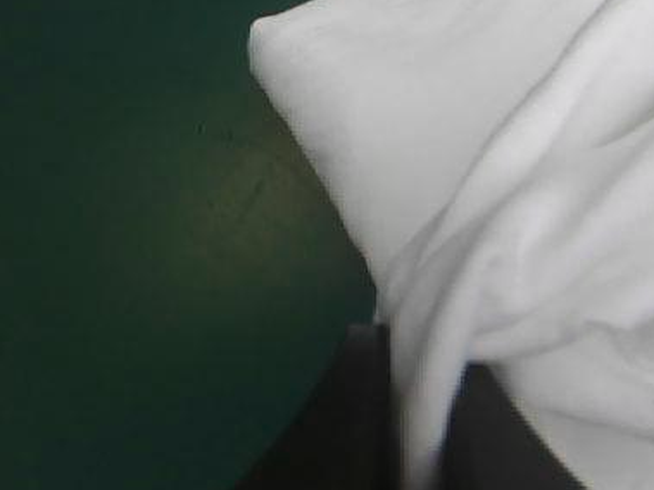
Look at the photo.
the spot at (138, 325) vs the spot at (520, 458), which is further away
The spot at (138, 325).
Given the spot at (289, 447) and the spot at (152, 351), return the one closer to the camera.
The spot at (289, 447).
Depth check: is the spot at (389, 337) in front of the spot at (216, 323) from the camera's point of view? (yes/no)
Yes.
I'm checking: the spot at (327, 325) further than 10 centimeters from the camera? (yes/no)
Yes.
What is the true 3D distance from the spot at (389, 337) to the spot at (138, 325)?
Approx. 20.5 centimeters.
